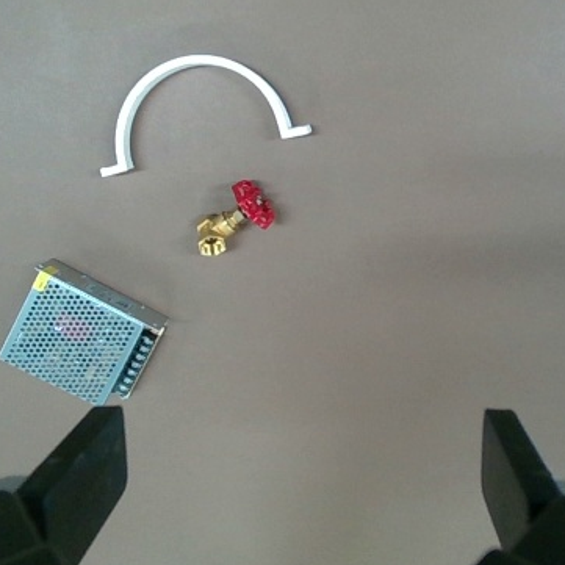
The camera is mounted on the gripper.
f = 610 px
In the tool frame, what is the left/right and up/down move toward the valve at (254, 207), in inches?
2.7 inches to the left / 1.3 inches up
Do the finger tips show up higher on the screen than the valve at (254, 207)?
no
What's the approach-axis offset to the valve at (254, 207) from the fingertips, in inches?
15.5 inches
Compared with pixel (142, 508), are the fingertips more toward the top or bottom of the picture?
top
